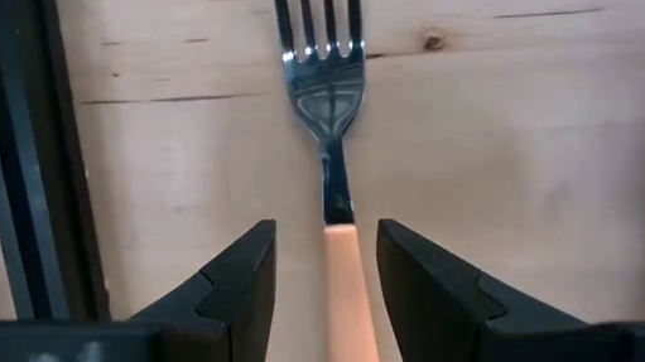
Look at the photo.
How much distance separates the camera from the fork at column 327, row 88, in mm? The depth is 119 mm.
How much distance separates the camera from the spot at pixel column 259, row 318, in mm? The depth is 79 mm.
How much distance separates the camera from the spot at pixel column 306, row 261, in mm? The depth is 135 mm.
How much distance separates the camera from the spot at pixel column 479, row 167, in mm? The depth is 126 mm.
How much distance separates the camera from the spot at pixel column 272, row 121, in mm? The depth is 124 mm.
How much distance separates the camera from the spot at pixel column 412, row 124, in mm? The depth is 123 mm.
